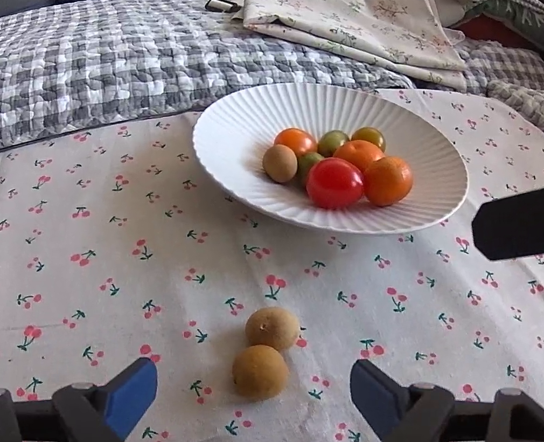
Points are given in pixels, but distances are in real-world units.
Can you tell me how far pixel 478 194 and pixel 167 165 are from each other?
28.3cm

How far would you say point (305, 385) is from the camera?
19.7cm

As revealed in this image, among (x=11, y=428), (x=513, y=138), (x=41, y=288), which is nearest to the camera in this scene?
(x=11, y=428)

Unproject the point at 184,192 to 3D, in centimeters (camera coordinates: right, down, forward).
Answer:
(-6.7, -2.3, 30.4)

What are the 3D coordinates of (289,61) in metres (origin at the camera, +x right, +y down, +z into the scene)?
(0.021, -0.184, 0.437)

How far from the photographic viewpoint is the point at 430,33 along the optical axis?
20.92 inches

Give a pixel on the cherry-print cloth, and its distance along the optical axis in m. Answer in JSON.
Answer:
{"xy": [43, 285], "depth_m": 0.230}

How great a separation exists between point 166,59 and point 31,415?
401mm

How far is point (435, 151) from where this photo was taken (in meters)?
0.324

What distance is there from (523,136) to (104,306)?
1.597 feet

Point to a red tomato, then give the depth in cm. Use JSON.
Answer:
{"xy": [334, 182], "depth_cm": 26.3}

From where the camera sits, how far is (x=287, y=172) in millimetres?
293

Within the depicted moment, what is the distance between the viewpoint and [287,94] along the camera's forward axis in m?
0.376

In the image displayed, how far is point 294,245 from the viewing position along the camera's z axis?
273mm

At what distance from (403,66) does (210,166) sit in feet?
1.120

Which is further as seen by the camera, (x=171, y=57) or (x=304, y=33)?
(x=304, y=33)

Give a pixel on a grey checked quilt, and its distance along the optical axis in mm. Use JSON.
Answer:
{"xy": [71, 69], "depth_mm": 369}

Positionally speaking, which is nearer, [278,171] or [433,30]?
[278,171]

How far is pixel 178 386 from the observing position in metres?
0.190

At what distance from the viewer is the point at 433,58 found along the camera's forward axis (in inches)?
19.33

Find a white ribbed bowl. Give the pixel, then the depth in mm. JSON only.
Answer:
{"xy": [237, 121], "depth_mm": 338}
